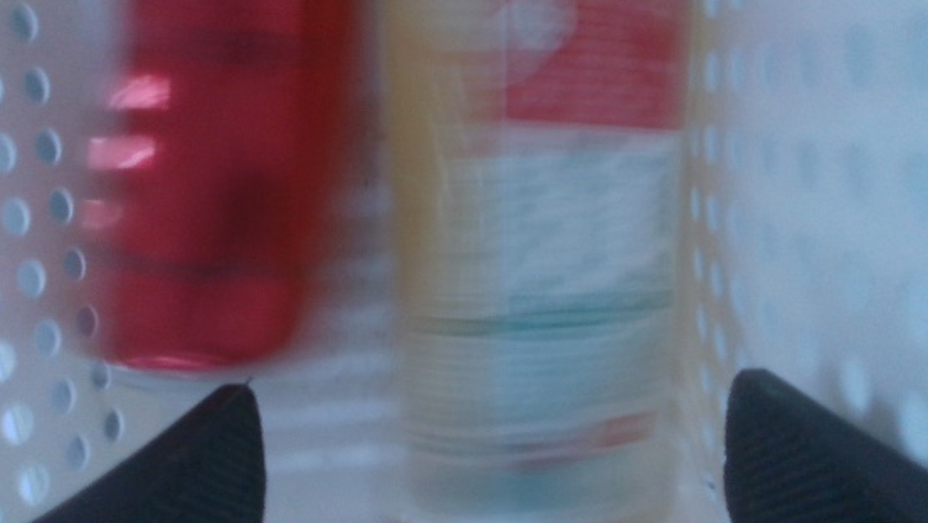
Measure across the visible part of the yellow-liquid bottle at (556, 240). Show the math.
Physical span ≈ 7.6 cm
Edges: (397, 240), (674, 240)
Apparent span = 674 - 397 = 277 px
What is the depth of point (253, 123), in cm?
18.3
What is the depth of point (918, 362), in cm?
11.4
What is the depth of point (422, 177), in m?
0.191
